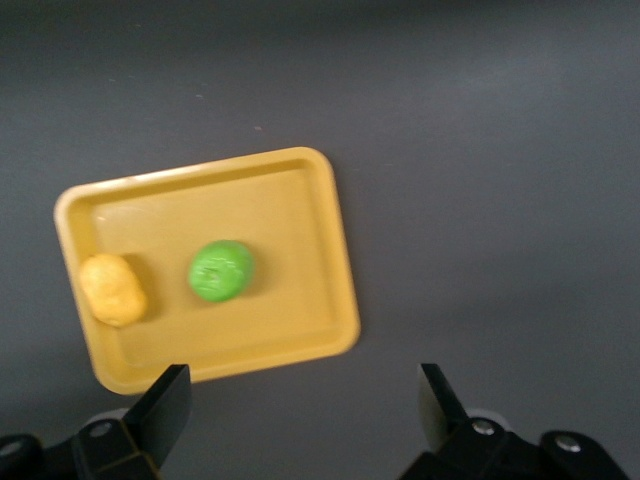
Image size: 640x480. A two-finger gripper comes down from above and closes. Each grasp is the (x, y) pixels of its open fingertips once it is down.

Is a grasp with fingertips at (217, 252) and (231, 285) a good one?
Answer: No

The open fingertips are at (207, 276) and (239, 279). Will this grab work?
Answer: No

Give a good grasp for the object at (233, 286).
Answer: [[195, 242], [250, 294]]

